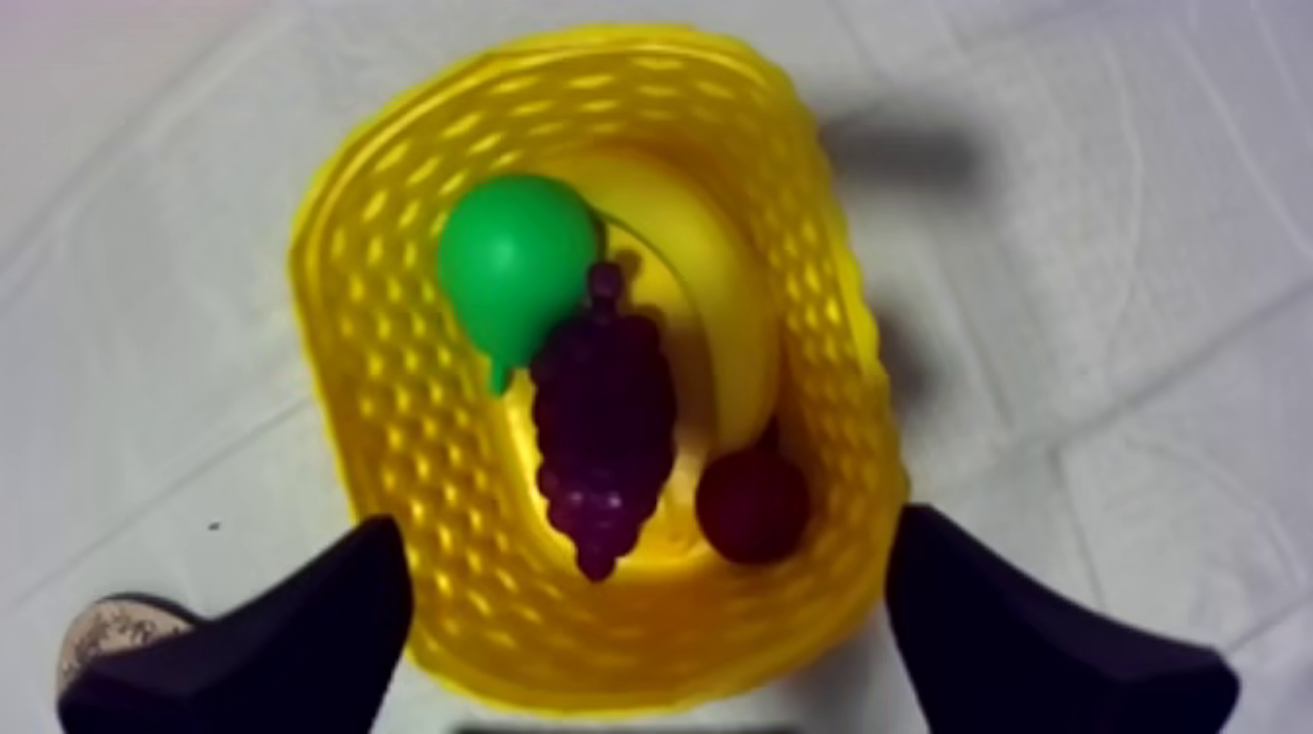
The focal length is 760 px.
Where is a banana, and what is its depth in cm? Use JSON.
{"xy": [723, 293], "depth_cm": 28.4}
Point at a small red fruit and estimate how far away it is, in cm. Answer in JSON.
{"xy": [755, 504], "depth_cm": 28.3}
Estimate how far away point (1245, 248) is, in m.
0.285
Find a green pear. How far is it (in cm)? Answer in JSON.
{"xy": [512, 250], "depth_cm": 26.8}
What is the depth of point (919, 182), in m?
0.304
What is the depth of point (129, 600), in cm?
36.9
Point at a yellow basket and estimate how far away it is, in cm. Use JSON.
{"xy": [372, 293], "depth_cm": 25.8}
